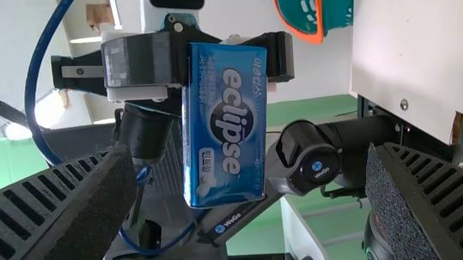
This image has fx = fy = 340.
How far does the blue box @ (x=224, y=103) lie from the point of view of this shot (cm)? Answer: 15.6
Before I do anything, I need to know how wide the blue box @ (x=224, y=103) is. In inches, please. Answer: 1.5
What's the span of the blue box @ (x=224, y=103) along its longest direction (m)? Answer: 0.075
